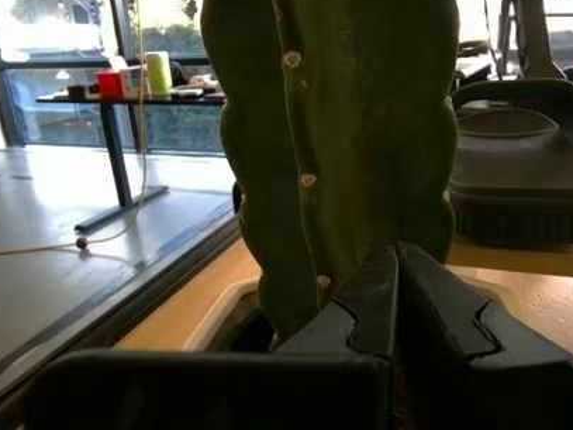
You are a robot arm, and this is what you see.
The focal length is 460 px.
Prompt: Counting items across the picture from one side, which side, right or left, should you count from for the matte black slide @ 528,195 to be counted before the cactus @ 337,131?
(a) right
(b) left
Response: a

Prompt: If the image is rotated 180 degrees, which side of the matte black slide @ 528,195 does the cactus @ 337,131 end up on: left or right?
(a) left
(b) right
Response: b

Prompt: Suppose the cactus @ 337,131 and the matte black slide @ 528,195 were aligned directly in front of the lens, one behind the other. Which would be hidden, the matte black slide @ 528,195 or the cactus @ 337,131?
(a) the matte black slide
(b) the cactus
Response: a

